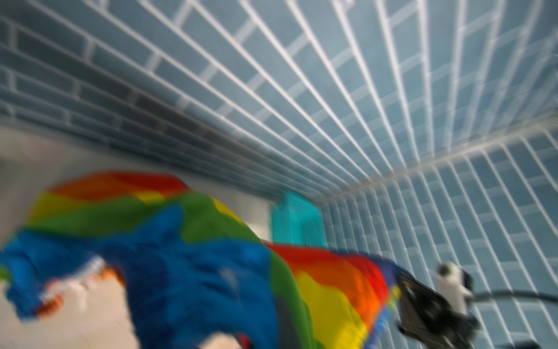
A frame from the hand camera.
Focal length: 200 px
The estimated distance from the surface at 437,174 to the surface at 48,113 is 1.029 m.
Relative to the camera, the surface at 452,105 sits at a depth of 0.446 m.
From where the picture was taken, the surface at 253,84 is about 0.333 m away.
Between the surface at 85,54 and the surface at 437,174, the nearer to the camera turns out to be the surface at 85,54.
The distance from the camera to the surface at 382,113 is 0.442 m.
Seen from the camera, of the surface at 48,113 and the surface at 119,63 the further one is the surface at 48,113.
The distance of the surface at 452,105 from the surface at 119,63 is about 0.653 m.
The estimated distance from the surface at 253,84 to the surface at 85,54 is 0.231 m.
